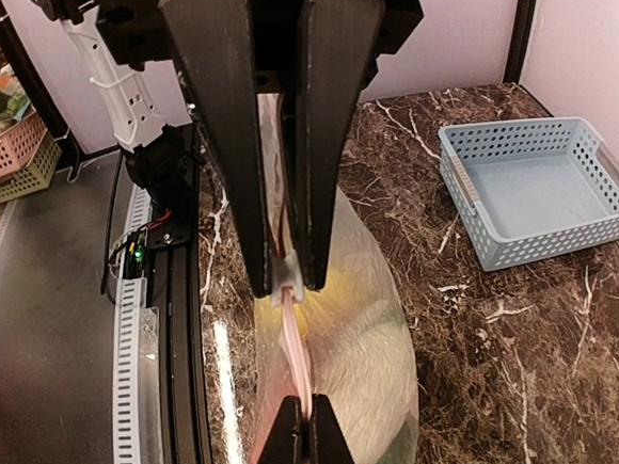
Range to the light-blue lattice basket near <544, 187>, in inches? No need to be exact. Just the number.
20
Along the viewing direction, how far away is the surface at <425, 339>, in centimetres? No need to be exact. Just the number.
40
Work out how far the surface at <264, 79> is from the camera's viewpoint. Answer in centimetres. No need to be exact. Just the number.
12
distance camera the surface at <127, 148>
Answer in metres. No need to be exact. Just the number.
0.43
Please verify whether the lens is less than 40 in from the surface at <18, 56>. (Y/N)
Y.
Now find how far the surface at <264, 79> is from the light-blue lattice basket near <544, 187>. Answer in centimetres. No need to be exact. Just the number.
55
